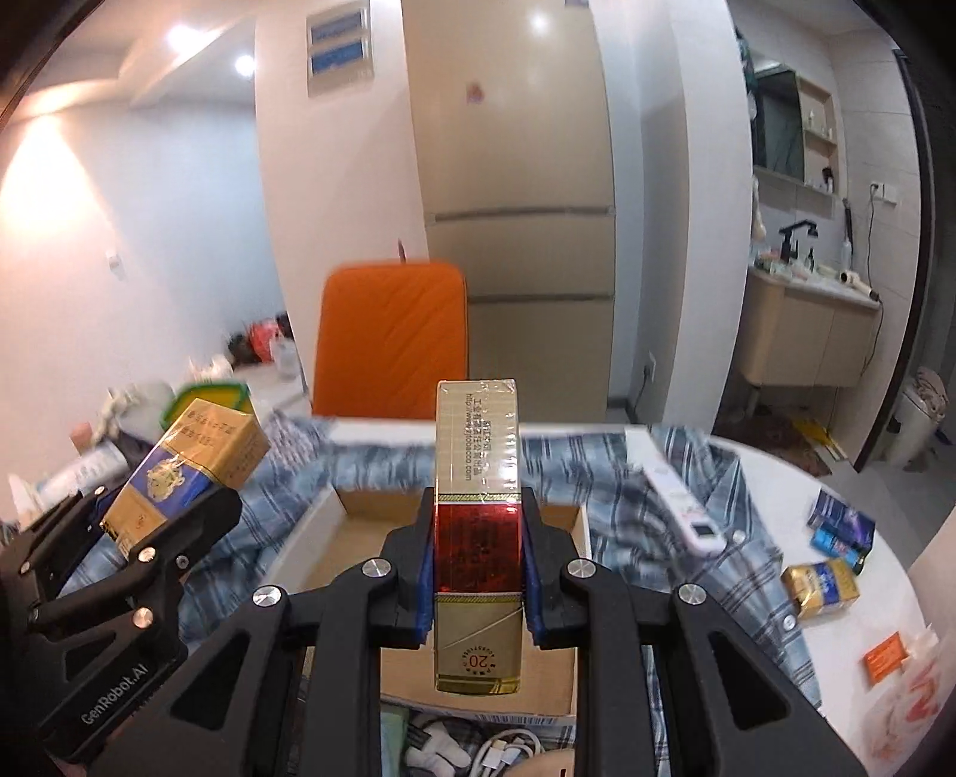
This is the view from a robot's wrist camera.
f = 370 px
> From where this photo was taken, how far away is the white remote?
Around 29.2 centimeters
> In this image, is the gold-and-red cigarette pack narrower than 4 centimeters? True or false?
True
> If you stretched a string from the blue plaid cloth located at (x=688, y=478) straight to the cardboard box located at (x=365, y=508), how long would it be?
Around 34.2 centimeters
